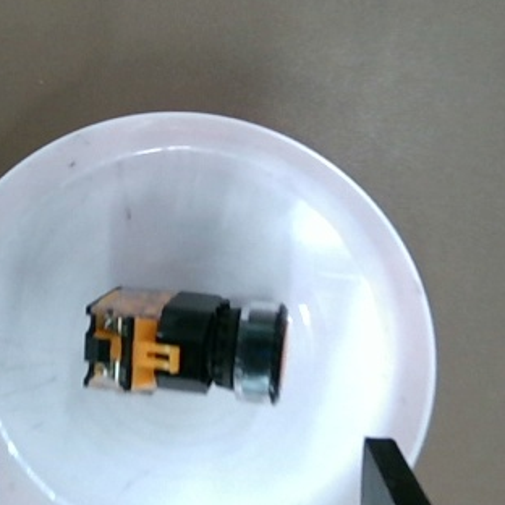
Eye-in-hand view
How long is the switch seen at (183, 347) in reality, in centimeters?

Estimated 6.6 cm.

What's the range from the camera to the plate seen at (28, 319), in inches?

Somewhere near 9.4 in.

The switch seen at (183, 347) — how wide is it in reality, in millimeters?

I'd say 35 mm.

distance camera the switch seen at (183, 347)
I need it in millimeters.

204 mm, roughly.

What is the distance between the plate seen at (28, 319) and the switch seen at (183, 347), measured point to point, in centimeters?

Close to 7.1 cm.

